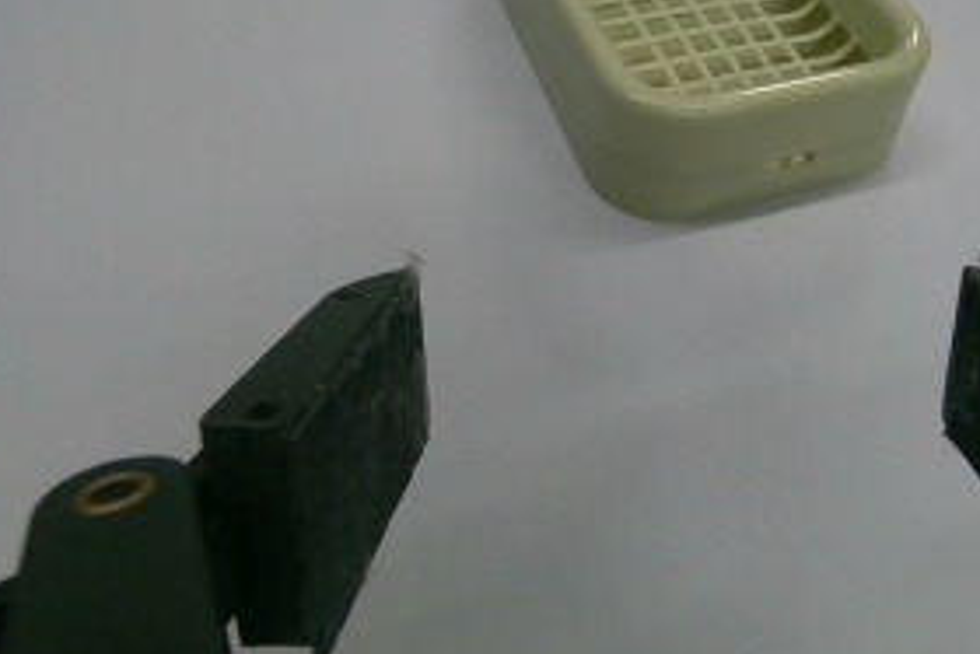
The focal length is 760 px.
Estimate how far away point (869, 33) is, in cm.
19.0
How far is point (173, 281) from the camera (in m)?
0.16
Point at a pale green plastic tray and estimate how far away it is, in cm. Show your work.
Position in the image: (726, 43)
Edge pixels: (519, 36), (925, 36)
Span in pixels = 925 − 519 = 406 px
Actual span ≈ 10.4 cm
Depth = focal length × actual span / span in pixels = 760 × 10.4 / 406 = 19.5 cm
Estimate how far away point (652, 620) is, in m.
0.13
